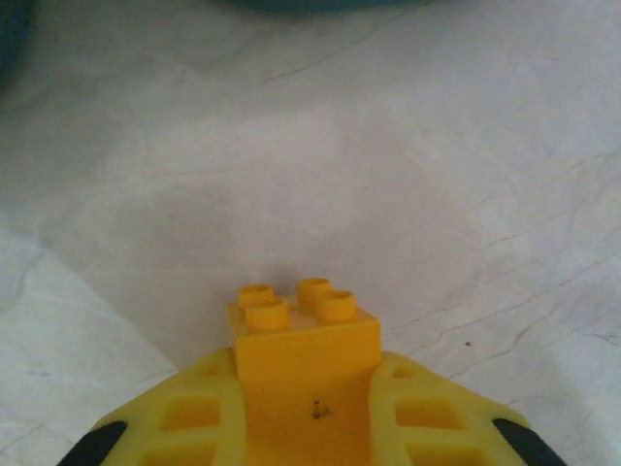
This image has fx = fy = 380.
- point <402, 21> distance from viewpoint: 0.128 m.
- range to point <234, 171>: 0.113 m.
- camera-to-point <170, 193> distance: 0.107 m.
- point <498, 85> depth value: 0.141 m.
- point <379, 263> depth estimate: 0.128 m.
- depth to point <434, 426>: 0.066 m.
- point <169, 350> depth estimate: 0.108 m.
